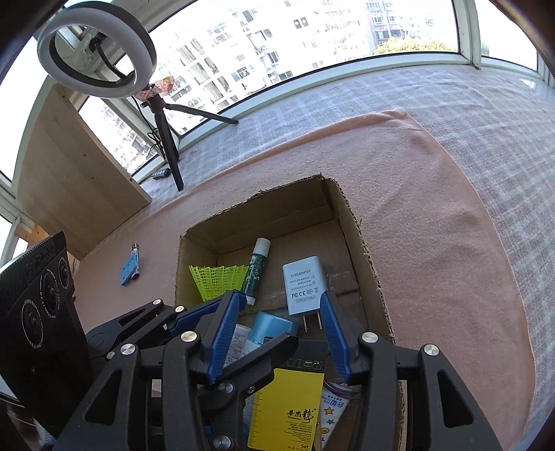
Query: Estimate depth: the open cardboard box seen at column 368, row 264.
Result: 13.4 cm.
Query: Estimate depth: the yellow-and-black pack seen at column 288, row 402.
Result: 12.1 cm.
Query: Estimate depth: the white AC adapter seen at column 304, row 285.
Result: 17.6 cm.
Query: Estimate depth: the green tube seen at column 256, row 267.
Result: 21.5 cm.
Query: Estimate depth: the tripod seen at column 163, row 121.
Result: 31.8 cm.
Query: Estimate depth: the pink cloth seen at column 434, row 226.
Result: 17.5 cm.
